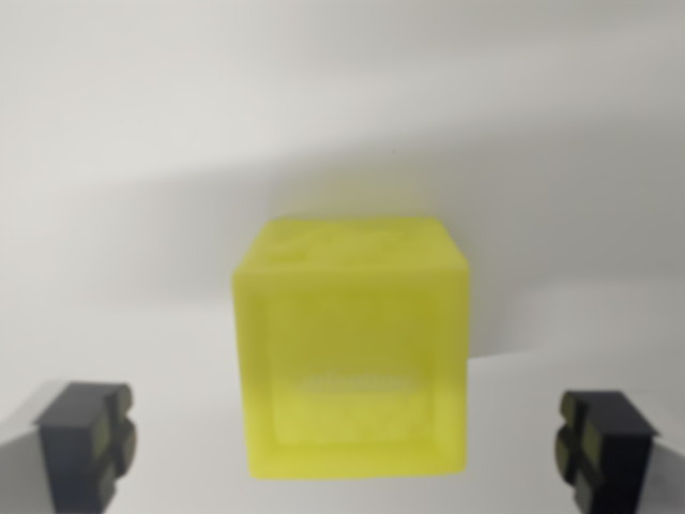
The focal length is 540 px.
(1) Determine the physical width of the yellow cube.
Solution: 53 mm
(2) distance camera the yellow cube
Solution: 124 mm
